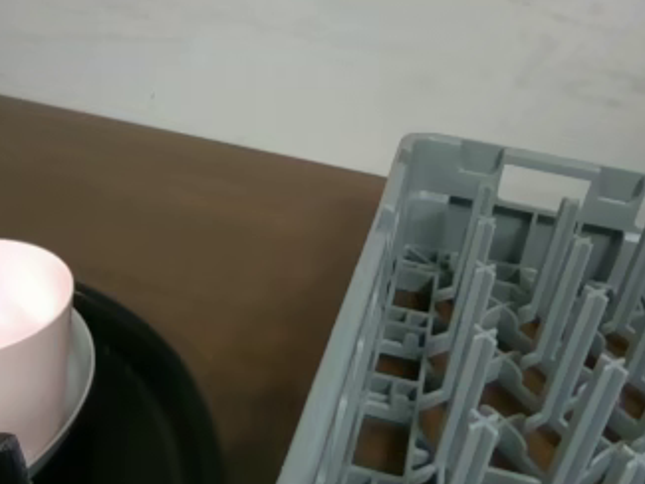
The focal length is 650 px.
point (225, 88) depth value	0.638 m
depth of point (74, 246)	0.463 m
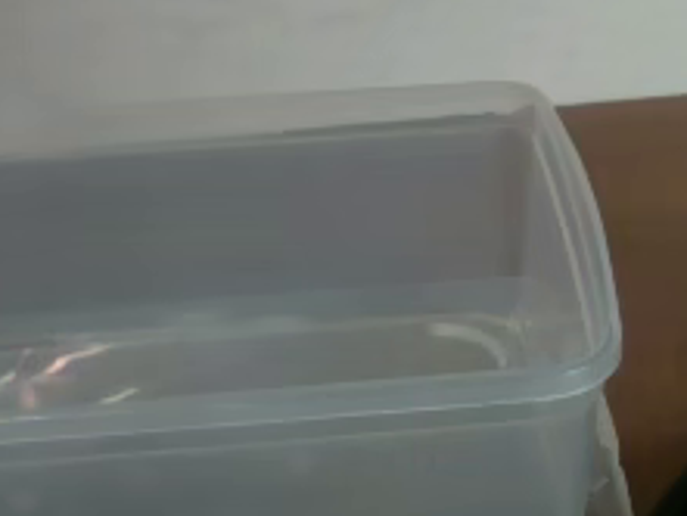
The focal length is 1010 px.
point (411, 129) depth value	0.387 m
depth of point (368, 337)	0.426 m
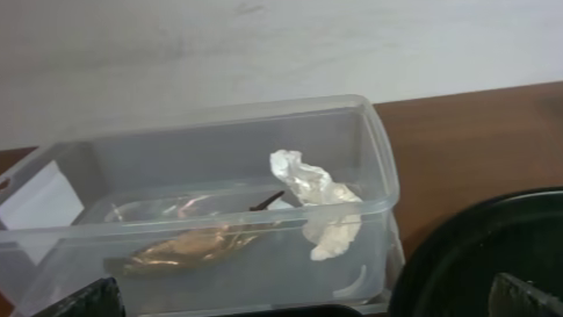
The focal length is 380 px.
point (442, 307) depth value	0.271 m
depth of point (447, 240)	0.313 m
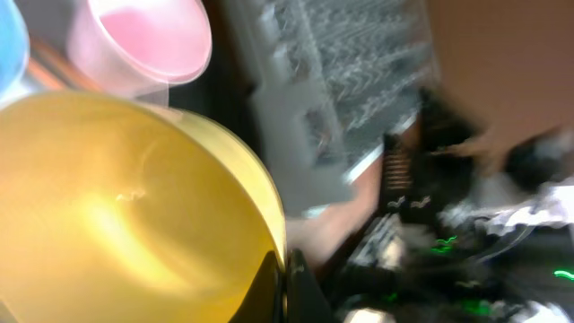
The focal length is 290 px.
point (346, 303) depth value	0.405 m
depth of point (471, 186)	0.249 m
